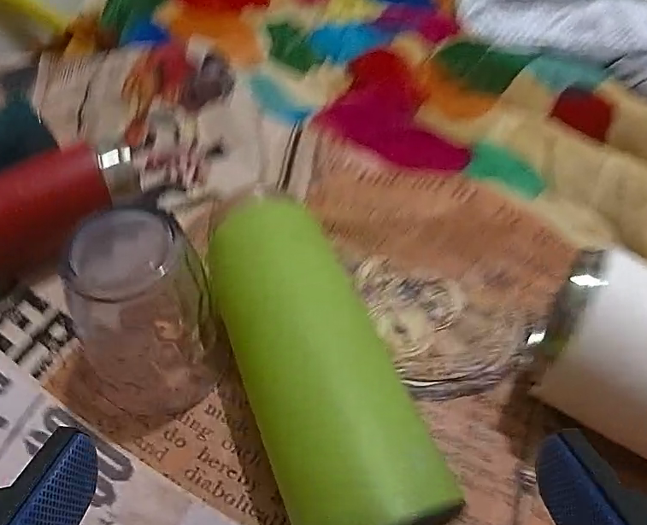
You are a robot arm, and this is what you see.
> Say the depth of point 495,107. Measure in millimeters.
Approximately 639 mm
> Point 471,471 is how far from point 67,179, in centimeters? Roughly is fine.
Approximately 28 cm
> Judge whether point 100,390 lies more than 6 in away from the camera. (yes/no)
Yes
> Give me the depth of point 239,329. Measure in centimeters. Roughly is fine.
Approximately 25 cm
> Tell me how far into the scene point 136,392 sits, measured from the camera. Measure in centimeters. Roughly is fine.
Approximately 25 cm
